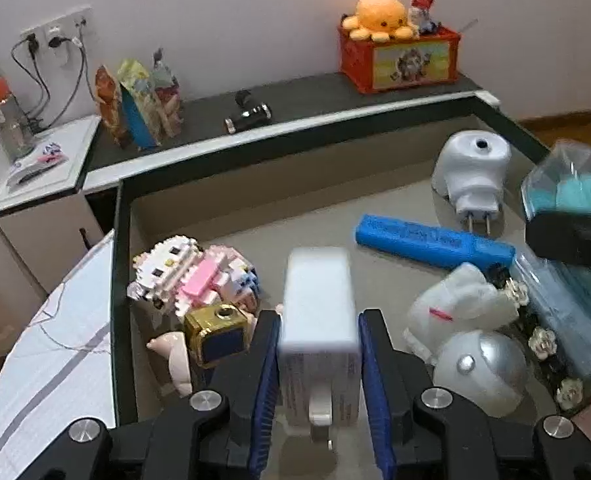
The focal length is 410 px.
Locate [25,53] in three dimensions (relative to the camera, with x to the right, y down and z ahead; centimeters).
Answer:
(-83.6, -55.0, 93.8)

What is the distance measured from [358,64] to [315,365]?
1140 mm

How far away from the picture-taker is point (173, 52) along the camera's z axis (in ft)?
3.58

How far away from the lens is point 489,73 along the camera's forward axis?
54.25 inches

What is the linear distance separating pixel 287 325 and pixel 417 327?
9.5cm

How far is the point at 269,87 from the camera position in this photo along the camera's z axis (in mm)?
1195

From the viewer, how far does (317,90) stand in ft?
3.77

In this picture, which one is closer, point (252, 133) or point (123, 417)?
point (123, 417)

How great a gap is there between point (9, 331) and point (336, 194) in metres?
1.16

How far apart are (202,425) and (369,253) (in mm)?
197

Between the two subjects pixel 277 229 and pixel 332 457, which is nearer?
pixel 332 457

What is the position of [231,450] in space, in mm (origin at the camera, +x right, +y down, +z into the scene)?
(-13, 42, 73)

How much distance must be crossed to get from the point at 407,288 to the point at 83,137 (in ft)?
3.63

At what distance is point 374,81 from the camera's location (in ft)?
3.56

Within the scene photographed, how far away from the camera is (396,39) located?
39.04 inches

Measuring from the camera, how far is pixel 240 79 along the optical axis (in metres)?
1.21

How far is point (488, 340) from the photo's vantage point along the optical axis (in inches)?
6.09

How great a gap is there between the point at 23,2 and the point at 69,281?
112.2cm

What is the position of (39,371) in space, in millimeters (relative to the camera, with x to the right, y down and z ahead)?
(-167, 87, 216)

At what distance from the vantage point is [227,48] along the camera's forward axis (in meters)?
1.13

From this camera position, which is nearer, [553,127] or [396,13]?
[396,13]

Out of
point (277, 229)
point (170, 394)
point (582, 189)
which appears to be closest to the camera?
point (582, 189)

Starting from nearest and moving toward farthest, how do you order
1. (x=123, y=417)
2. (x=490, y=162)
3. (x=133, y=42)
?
(x=123, y=417)
(x=490, y=162)
(x=133, y=42)
